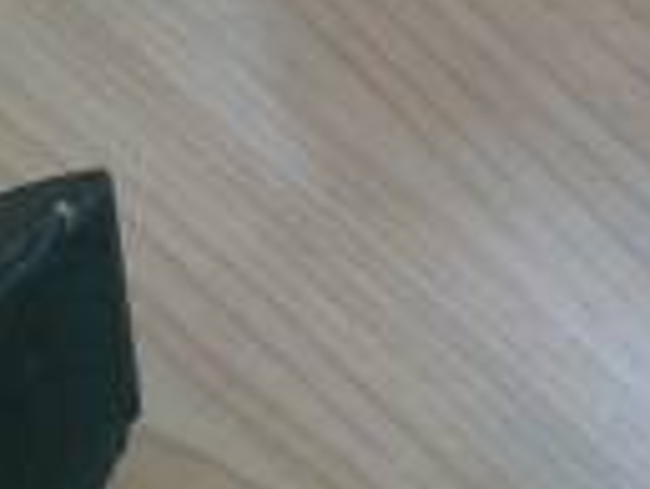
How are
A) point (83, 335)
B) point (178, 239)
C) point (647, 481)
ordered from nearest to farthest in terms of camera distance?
point (83, 335) < point (647, 481) < point (178, 239)

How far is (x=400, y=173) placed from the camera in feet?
0.495

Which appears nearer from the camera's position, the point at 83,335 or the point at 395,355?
the point at 83,335

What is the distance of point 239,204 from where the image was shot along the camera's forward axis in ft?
0.500

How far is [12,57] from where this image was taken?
16.8cm

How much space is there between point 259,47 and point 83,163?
0.029 m

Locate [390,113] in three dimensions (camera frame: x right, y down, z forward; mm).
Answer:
(9, -18, 155)

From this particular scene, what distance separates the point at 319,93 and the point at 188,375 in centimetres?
4.3

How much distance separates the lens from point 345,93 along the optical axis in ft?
0.518

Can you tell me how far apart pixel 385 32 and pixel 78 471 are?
0.304 feet

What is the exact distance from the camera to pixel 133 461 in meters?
0.138

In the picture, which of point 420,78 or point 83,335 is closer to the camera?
point 83,335

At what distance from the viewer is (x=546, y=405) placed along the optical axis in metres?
0.133

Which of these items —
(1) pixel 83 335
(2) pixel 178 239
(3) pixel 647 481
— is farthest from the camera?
(2) pixel 178 239

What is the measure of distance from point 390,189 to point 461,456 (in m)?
0.038

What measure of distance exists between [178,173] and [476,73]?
4.3 cm

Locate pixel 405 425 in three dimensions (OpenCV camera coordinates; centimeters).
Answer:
(1.0, 2.2, 13.5)

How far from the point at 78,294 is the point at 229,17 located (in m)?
0.089

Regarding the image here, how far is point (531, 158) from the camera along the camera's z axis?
14.9 cm

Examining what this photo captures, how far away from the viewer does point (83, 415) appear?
87mm

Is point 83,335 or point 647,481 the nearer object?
point 83,335

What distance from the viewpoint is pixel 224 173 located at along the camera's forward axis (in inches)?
6.09

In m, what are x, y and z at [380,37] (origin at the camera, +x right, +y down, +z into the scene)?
(0.008, -0.030, 0.161)
